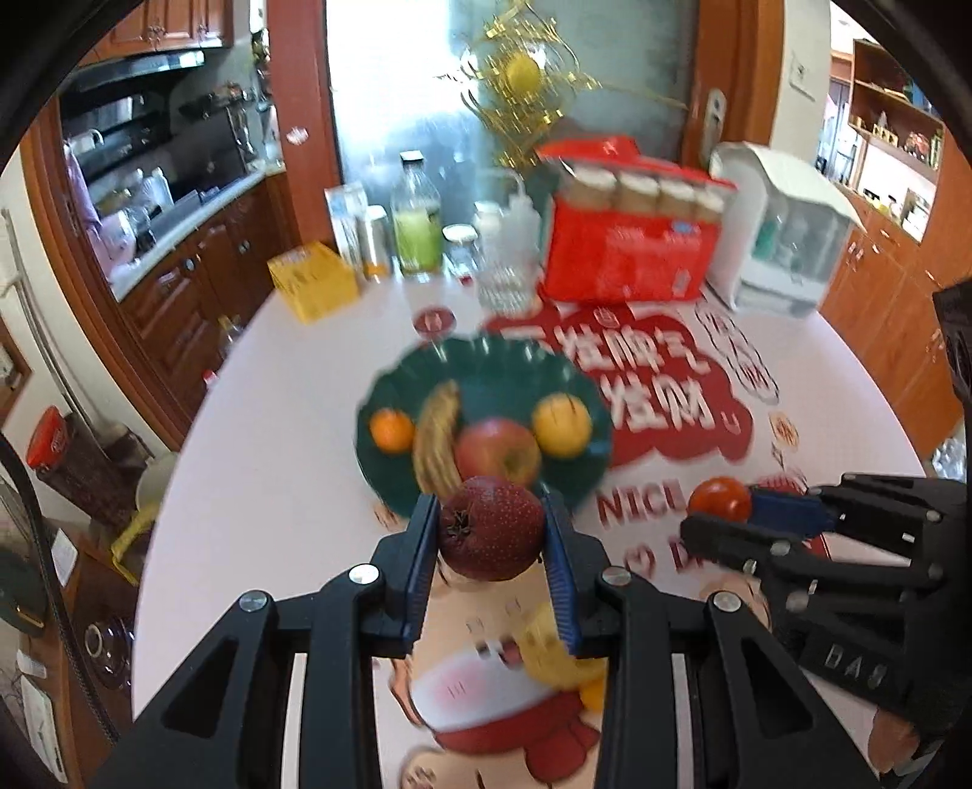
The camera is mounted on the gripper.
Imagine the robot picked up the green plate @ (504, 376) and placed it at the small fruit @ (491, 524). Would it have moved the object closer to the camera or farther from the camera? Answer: closer
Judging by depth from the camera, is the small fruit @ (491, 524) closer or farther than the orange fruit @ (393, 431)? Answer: closer
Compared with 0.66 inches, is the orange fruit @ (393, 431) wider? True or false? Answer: True.
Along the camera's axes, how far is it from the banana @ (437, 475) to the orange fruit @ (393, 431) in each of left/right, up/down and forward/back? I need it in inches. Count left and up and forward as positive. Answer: (+1.7, +1.3, +1.2)
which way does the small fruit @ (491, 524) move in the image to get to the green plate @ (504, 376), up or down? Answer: up
